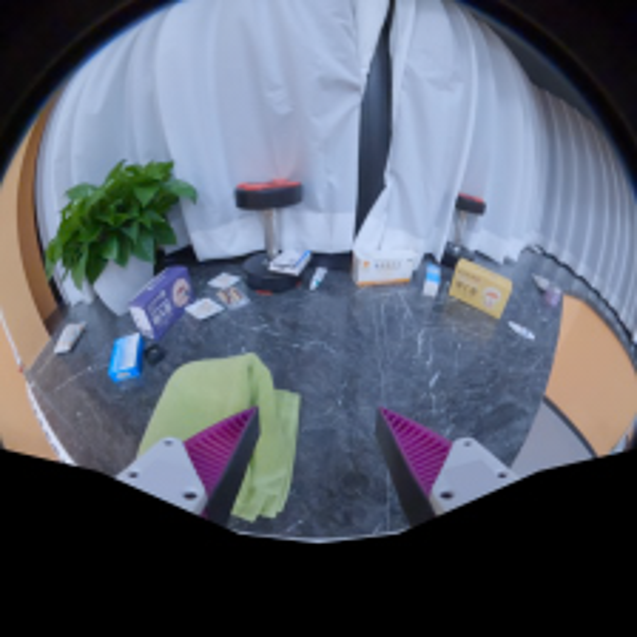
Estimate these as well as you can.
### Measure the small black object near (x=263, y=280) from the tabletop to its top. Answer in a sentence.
I'd say 52 mm.

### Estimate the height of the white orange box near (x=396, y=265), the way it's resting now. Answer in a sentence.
I'd say 72 mm.

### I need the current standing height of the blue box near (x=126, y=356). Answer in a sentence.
Its top is 27 mm up.

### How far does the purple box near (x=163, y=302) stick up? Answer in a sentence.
It stands 93 mm high.

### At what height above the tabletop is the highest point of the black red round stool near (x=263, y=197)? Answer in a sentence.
It reaches 260 mm.

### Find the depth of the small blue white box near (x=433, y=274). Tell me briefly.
Looks like 640 mm.

